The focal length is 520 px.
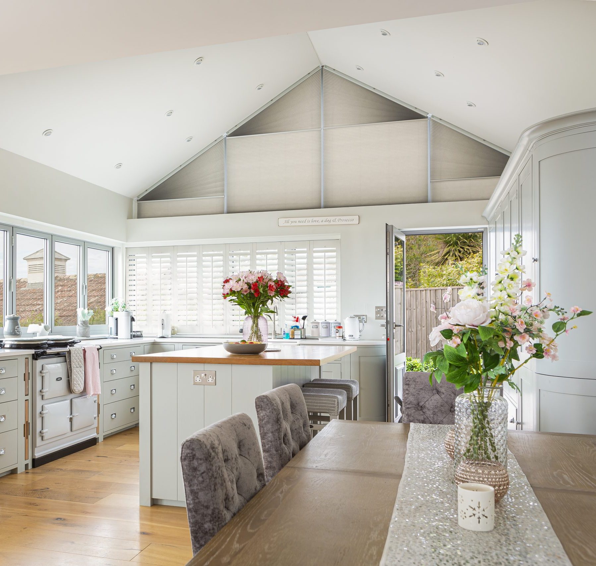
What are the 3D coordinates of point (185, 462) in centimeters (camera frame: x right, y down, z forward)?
(-26, 41, 120)

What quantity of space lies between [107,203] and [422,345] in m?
5.04

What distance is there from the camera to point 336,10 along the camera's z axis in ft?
7.76

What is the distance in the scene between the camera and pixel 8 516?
3092 millimetres

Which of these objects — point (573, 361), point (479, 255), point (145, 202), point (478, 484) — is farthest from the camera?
point (479, 255)

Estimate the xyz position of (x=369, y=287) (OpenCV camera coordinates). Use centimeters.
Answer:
(78, 5, 568)

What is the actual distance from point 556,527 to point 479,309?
1.60ft

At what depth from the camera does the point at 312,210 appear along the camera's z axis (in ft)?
19.3

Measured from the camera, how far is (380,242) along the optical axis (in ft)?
18.5

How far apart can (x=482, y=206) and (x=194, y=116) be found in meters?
3.18

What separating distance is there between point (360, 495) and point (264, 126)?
5.57 metres

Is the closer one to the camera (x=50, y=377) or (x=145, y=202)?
(x=50, y=377)

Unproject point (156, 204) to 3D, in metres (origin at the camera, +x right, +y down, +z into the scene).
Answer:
(-1.77, -0.98, 6.54)

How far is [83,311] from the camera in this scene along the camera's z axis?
5.68 metres

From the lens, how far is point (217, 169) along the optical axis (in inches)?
251

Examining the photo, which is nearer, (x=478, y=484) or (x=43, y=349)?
(x=478, y=484)

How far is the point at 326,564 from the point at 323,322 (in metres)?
4.81

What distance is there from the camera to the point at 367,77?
5680mm

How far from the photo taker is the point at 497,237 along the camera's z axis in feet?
15.8

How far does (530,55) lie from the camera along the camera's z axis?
3.54m

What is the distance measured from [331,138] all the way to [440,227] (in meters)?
1.64

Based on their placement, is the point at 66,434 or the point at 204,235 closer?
the point at 66,434

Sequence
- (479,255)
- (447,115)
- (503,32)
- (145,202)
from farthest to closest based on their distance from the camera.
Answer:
(479,255)
(145,202)
(447,115)
(503,32)
